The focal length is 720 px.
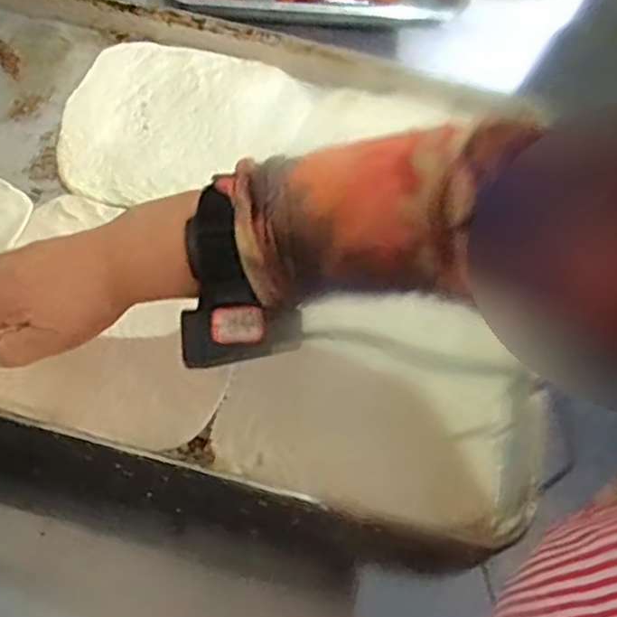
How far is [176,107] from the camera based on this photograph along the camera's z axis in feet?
2.006

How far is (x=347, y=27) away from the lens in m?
0.822

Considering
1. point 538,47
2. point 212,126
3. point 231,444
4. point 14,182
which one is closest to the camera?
point 231,444

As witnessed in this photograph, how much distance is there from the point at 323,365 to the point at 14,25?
16.76 inches

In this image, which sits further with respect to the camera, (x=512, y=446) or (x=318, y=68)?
(x=318, y=68)

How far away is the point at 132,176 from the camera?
566 millimetres

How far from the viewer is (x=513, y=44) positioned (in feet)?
3.790

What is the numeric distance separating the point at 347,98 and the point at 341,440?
324 mm

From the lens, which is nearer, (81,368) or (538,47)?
(81,368)

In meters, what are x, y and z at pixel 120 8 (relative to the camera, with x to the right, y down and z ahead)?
(-0.170, -0.269, 0.635)

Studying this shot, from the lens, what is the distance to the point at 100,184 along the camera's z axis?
557mm

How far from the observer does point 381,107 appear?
66.2 centimetres

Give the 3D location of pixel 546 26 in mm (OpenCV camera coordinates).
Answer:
(353, -423, 1132)

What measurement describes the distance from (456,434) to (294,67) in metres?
0.359

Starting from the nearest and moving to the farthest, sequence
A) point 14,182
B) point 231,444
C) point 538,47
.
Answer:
point 231,444 < point 14,182 < point 538,47

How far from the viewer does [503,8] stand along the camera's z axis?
103.2 centimetres

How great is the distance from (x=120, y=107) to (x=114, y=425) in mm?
290

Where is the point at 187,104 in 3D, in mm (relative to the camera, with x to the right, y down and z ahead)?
(-106, -176, 616)

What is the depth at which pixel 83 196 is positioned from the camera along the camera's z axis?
1.791ft

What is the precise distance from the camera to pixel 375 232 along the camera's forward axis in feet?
1.239

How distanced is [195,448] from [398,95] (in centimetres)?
37.9

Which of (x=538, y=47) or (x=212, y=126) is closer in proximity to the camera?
(x=212, y=126)

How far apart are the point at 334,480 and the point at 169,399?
0.121m
